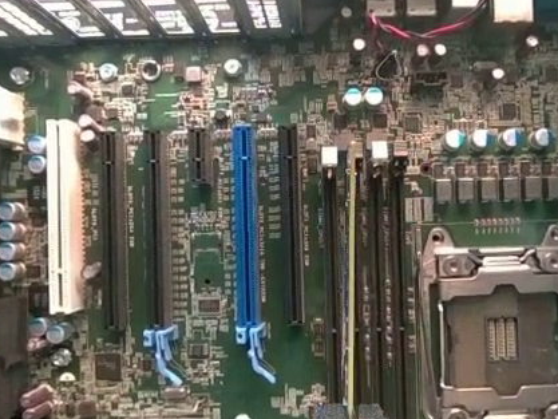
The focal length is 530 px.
- Would you say the spot at pixel <343, 158> lies more than 20 centimeters from where the camera is?
- Yes
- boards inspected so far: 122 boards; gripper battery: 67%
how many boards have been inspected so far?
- 122 boards have been inspected so far.
- What's the camera depth reading for the empty processor socket near <503, 338>?
- About 23.4 centimeters
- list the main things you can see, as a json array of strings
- ["green circuit board", "white expansion slot", "black expansion slots", "blue expansion slot", "memory slots", "metal processor socket", "capacitors", "red and black wires"]
- how far away is the spot at pixel <460, 51> from the camera in this shot
- About 24.3 centimeters
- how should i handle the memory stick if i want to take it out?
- power everything off, release the slot latch and lift the stick straight up by its edges without touching the contacts.
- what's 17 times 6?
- 17 times 6 is 102.
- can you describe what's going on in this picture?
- it's a view of a green computer motherboard with a row of long expansion slots in white, black and blue. to the right of those are memory slots and a metal-framed processor socket. small capacitors and chips are scattered around, and some thin wires run near the top.
